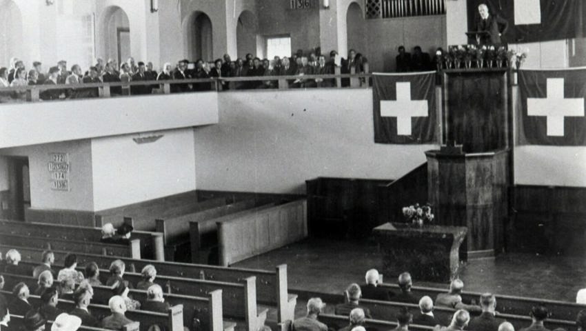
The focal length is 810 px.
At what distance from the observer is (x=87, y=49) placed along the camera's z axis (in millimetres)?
21766

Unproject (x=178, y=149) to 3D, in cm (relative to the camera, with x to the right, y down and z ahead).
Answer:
(-288, -39, 2044)

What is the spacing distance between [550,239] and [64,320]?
1112 cm

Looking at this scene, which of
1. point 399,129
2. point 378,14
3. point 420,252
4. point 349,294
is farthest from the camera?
point 378,14

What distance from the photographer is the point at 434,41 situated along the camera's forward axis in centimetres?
2192

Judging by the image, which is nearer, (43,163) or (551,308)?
(551,308)

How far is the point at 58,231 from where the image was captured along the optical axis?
15359 millimetres

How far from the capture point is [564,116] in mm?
15977

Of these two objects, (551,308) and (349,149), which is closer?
(551,308)

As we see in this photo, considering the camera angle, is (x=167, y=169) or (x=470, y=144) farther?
(x=167, y=169)

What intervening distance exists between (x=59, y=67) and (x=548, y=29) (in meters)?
10.4

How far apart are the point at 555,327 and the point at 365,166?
9.74 m

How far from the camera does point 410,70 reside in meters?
20.5

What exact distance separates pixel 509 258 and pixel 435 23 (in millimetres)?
8249

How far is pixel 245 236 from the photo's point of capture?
54.4 ft

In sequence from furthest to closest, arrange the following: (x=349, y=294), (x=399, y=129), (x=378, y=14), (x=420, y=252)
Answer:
(x=378, y=14)
(x=399, y=129)
(x=420, y=252)
(x=349, y=294)

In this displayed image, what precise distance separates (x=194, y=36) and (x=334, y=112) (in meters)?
6.60

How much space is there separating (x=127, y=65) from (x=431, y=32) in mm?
8306

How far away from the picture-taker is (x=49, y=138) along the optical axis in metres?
16.0

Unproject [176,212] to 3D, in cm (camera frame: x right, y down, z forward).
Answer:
(-256, 102, 1777)

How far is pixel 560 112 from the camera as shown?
16.0 meters

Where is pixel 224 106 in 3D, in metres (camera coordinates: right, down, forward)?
(-1.72, -1.48, 20.38)

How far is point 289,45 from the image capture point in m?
24.0
